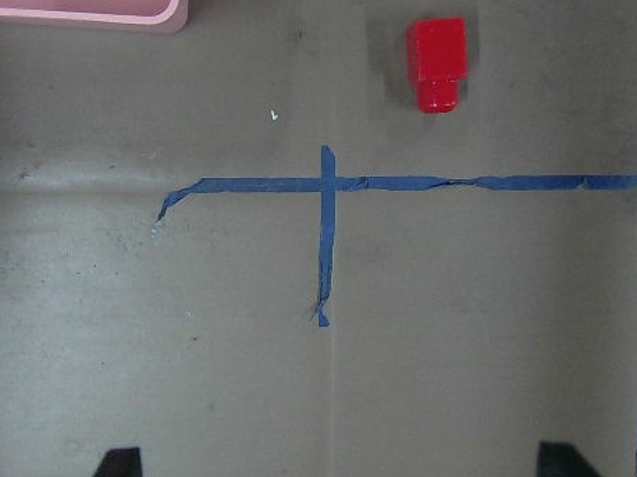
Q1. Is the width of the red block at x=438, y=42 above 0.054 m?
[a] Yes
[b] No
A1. [b]

